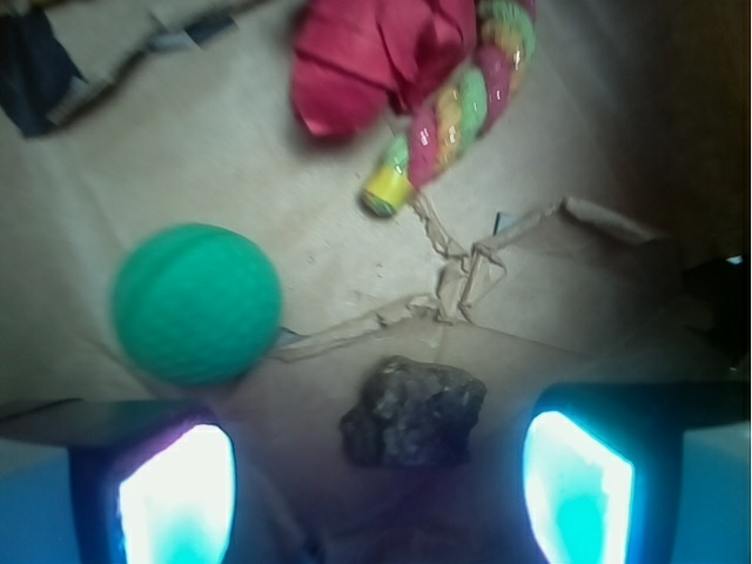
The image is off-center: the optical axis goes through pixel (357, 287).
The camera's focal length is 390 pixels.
What translation vector, in inches, points from the camera to the rock? Axes: x right, y down, z forward.
0.7, 1.5, 4.5
What are the coordinates, in inches, of the green ball in a camera-centered frame with axes x right, y down, z forward?
-1.5, 0.1, 3.6
